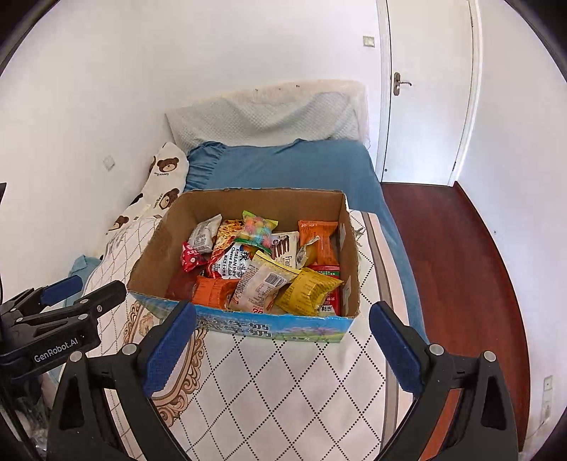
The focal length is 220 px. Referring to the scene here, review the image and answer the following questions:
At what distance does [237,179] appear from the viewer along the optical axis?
1.164 meters

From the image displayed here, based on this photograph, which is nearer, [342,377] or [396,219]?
[342,377]

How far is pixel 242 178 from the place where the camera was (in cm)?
115.8

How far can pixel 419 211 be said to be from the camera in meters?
1.349

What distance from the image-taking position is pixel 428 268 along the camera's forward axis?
1.051 m

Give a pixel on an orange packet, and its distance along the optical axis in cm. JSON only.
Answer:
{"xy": [212, 290], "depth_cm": 31.7}

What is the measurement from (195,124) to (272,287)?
146.4 cm

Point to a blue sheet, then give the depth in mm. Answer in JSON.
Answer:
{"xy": [297, 167], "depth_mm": 1140}

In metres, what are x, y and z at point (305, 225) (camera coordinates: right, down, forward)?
(0.054, -0.022, 0.409)

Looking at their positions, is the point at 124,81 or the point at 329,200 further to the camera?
the point at 124,81

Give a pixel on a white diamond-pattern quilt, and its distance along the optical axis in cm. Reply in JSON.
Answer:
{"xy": [284, 383], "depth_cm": 25.9}

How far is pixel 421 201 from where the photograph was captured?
4.641 ft

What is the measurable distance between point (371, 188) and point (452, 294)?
77.7 cm

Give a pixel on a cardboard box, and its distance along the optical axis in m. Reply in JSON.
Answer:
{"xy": [156, 238], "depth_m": 0.342}

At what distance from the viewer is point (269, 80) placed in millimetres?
1127

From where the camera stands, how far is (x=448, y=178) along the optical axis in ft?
4.574

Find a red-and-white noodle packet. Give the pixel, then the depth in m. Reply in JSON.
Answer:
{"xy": [230, 262], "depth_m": 0.367}

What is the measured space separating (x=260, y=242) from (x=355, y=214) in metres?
0.239

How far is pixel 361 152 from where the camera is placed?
1164 mm

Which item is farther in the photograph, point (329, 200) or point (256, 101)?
point (256, 101)

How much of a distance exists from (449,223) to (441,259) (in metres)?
0.376

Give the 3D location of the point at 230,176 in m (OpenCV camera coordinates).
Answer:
(-0.266, -0.348, 1.197)

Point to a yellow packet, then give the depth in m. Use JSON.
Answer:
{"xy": [308, 290], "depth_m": 0.296}
